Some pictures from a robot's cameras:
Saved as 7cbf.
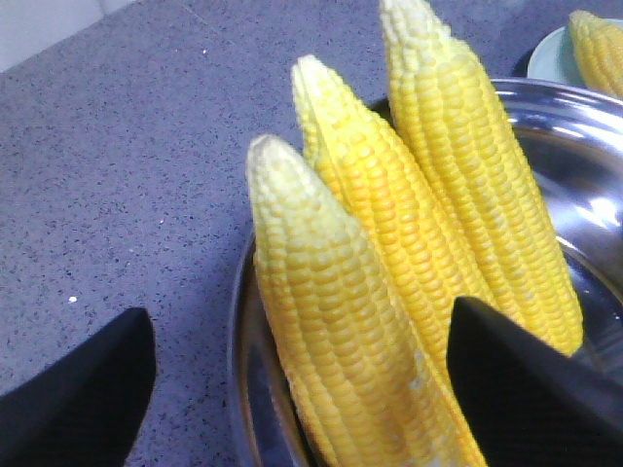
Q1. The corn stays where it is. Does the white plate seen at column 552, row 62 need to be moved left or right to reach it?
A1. left

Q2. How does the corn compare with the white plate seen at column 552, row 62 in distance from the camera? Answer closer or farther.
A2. closer

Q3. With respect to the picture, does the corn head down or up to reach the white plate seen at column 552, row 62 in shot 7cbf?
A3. up

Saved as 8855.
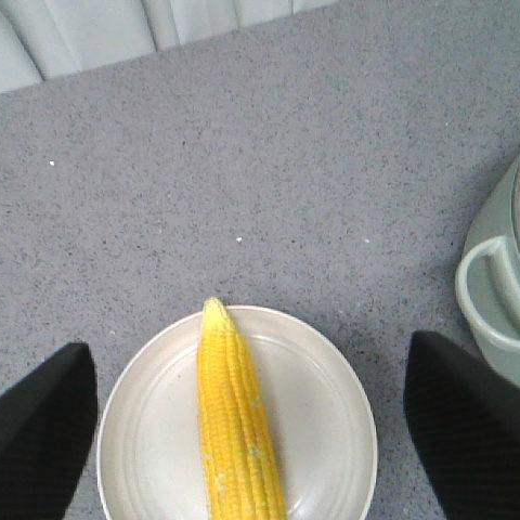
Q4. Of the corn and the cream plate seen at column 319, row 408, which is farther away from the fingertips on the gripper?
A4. cream plate

